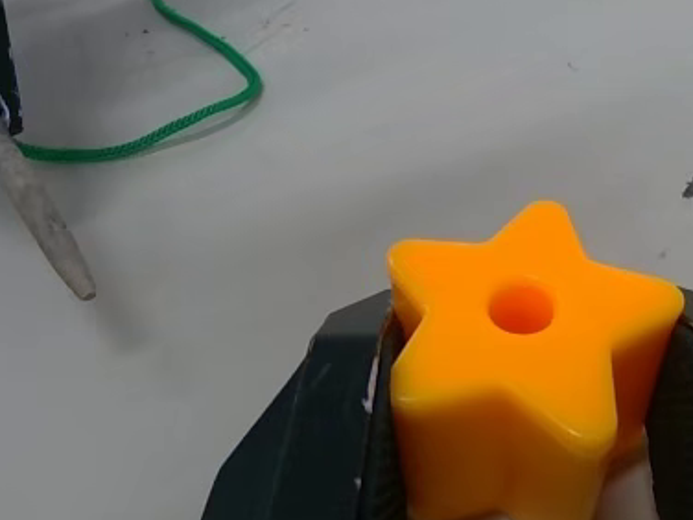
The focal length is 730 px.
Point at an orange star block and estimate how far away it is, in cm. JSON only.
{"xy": [528, 366], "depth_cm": 7.4}
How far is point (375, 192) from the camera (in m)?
0.13
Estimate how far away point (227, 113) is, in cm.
15.0
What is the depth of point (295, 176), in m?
0.13
